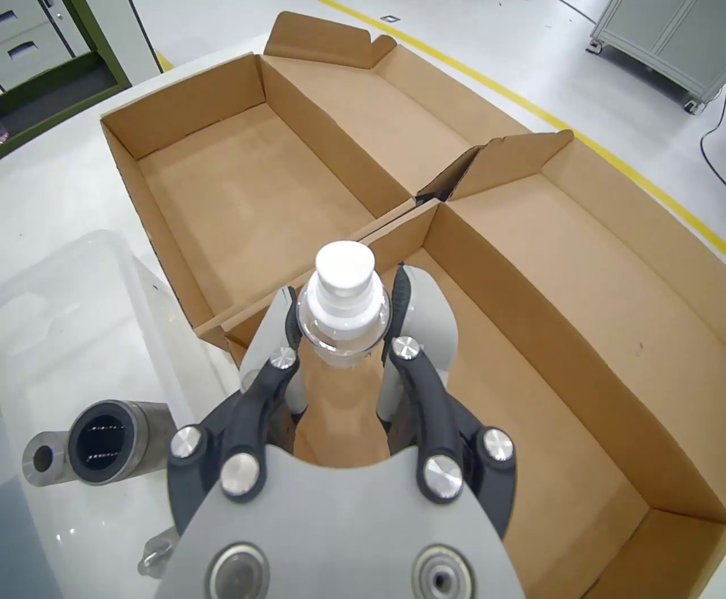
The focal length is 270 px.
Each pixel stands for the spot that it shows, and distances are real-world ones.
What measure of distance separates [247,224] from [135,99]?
204mm

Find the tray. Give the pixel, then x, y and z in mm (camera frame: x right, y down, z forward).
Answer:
(68, 284), at (-227, -6, 204)

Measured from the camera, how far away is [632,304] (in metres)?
0.230

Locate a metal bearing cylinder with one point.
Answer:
[106,442]

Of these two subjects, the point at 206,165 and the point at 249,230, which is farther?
the point at 206,165

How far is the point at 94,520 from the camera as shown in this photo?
0.656 feet

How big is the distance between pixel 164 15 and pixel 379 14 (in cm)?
180.4

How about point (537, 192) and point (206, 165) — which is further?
point (206, 165)

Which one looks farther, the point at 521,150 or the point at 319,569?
the point at 521,150

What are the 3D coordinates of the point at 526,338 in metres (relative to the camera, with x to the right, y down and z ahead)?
(0.152, 0.042, 0.236)

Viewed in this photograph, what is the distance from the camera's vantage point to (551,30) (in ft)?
7.013

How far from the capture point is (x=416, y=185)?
0.248 m

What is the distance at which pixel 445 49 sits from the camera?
5.949 feet

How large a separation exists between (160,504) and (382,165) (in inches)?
13.63

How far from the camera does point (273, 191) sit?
32.5cm

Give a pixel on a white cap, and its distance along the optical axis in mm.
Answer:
[343, 284], 87 mm

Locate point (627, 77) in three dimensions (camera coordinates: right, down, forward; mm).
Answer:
(2146, -1676, 1852)

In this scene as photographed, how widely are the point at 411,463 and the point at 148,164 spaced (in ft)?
1.482

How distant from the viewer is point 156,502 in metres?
0.207

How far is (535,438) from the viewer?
0.221 meters
